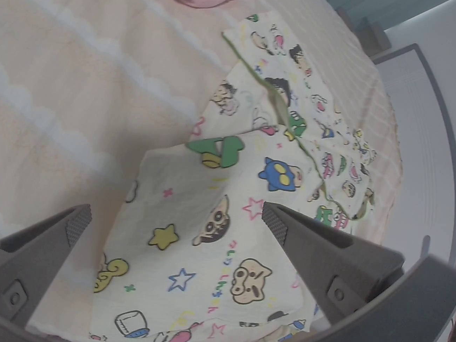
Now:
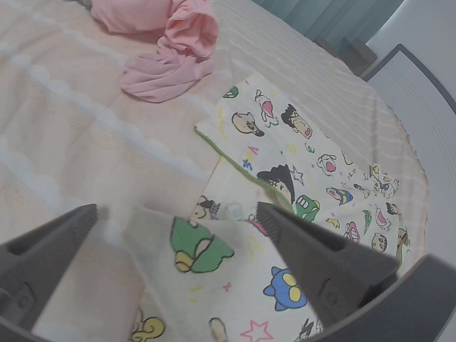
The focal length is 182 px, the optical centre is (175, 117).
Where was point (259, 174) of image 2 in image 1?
[266, 78]
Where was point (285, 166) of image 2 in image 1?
[286, 82]
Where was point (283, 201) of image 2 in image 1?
[281, 105]
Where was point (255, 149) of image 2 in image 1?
[265, 61]
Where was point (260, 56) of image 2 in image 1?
[281, 0]
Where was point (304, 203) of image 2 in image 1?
[295, 116]
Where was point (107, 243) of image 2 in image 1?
[154, 93]
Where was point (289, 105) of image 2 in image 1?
[297, 45]
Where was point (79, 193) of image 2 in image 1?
[134, 54]
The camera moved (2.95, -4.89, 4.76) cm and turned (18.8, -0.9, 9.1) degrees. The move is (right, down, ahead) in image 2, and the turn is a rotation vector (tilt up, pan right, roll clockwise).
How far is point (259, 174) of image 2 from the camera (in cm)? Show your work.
Same point in image 1: (266, 78)
Lens distortion: too large to triangulate
Depth by eye ≈ 15.8 cm
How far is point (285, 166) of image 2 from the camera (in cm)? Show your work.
Same point in image 1: (286, 82)
Lens distortion: too large to triangulate
Depth by eye ≈ 16.4 cm
